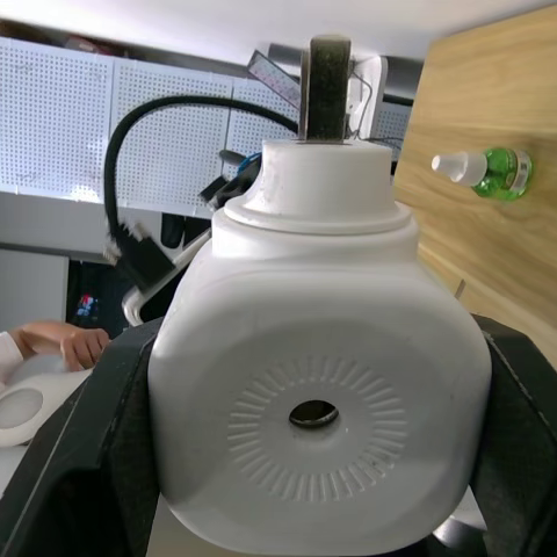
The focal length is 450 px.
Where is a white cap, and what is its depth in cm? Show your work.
Position in the image: (464, 168)
Opposite edges: (433, 169), (486, 169)
Size in pixels = 486 - 433 = 53 px
True size ≈ 4.5 cm
Distance from the camera = focal length · true size / size in pixels = 450 · 4.5 / 53 = 38.2 cm
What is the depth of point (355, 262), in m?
0.070
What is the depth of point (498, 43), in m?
0.453
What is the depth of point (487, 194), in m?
0.407
